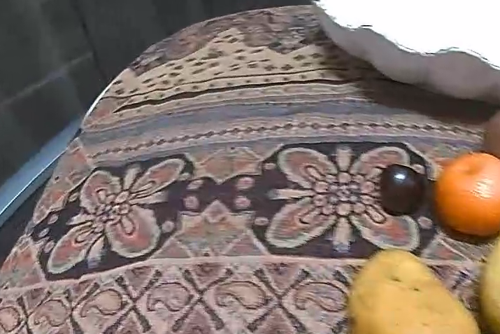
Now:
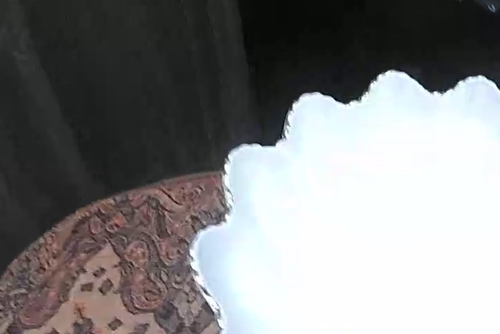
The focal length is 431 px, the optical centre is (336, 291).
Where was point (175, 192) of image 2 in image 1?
[280, 9]
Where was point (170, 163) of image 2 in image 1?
hidden
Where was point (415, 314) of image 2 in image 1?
[430, 45]
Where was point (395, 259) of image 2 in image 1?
[418, 27]
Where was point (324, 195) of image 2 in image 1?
out of view
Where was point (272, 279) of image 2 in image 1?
[346, 11]
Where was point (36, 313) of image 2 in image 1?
[179, 54]
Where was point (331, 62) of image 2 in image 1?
out of view
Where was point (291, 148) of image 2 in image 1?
out of view
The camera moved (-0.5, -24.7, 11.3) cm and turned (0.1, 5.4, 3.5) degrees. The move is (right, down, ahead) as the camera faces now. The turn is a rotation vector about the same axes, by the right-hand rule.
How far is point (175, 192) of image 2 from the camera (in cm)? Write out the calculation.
Same point in image 1: (280, 9)
Lens distortion: too large to triangulate
Depth ≈ 29.9 cm
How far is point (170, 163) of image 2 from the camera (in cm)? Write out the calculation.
Same point in image 1: hidden, so can't triangulate
Depth ≈ 47.6 cm
